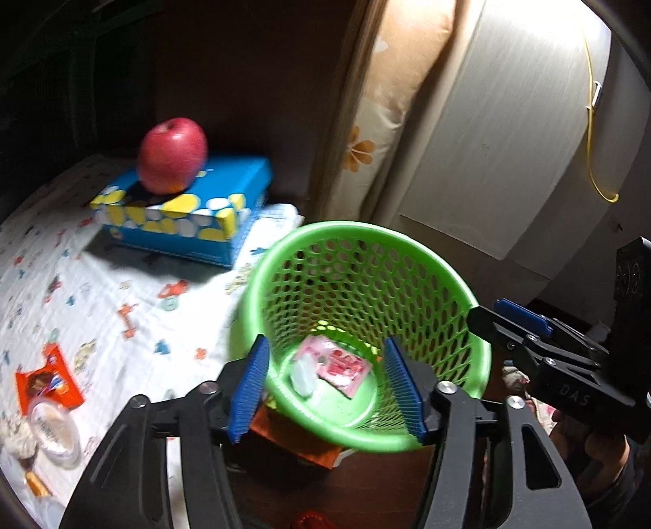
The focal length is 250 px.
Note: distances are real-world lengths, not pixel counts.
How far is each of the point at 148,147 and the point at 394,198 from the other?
0.61 meters

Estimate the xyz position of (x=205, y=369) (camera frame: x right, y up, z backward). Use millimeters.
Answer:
(-113, -88, -207)

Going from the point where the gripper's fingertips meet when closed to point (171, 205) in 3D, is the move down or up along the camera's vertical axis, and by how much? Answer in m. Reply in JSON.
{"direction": "up", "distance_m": 0.111}

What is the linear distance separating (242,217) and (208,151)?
0.514 ft

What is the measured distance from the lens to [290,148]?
317mm

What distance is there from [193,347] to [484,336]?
0.25m

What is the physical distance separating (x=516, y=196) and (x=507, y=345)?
56.5 cm

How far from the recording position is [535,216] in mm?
516

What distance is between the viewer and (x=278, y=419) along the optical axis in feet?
1.39

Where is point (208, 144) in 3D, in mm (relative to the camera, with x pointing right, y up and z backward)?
(-181, 206, -322)

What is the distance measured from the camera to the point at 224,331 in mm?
235

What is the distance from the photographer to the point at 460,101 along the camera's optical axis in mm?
366

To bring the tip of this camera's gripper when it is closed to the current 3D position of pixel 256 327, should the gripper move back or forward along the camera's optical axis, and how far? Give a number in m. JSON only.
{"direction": "forward", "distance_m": 0.064}

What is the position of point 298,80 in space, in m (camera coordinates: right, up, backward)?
(-0.034, 0.248, -0.244)

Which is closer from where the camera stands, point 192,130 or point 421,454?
point 192,130

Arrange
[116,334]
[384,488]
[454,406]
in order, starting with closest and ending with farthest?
[454,406]
[116,334]
[384,488]

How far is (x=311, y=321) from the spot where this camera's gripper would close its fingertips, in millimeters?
298

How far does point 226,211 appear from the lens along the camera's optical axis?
228mm

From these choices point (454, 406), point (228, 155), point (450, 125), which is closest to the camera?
point (454, 406)

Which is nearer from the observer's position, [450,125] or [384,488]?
[450,125]

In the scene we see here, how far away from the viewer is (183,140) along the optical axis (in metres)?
0.20

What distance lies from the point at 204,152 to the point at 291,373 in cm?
34.6

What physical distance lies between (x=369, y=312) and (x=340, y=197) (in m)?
0.42

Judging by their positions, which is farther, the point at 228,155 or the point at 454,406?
the point at 228,155

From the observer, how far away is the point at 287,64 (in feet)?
0.75

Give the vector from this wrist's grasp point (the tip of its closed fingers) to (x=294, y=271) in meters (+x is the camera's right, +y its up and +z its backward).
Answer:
(-0.037, 0.042, -0.174)

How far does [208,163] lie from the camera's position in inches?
11.35
